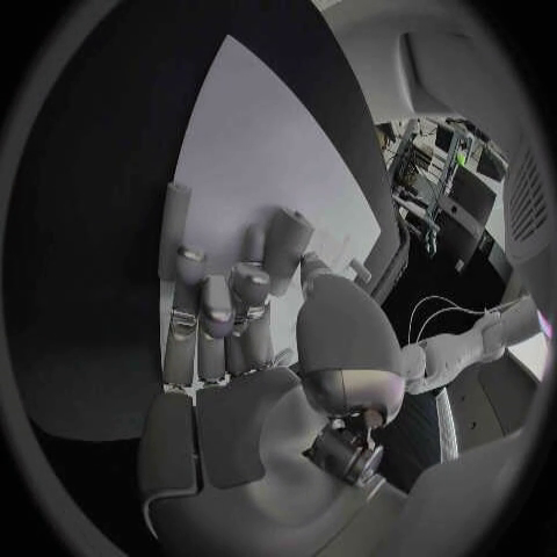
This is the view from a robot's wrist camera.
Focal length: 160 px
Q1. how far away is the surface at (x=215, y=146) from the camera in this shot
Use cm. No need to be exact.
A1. About 8cm from the camera.

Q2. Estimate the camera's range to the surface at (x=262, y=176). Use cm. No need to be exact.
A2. It's 11cm away.

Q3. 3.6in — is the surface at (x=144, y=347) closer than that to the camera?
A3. no

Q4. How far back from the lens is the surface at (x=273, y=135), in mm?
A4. It's about 94mm away.

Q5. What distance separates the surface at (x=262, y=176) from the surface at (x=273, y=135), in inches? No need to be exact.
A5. About 1in apart.

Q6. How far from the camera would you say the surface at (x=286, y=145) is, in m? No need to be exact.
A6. That's 0.10m.

